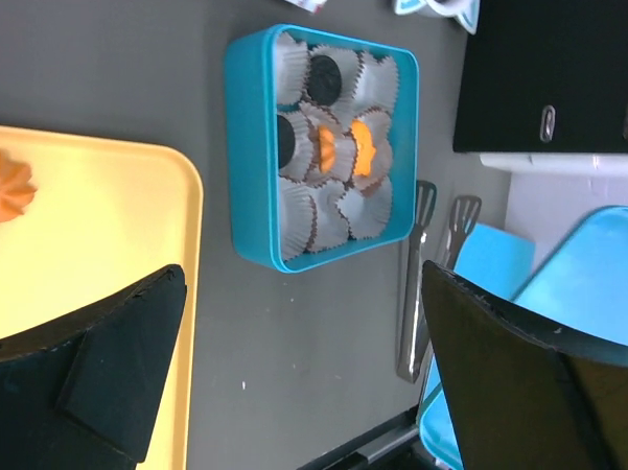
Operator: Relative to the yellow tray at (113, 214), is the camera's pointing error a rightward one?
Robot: yes
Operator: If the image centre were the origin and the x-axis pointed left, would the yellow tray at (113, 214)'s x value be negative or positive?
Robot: positive
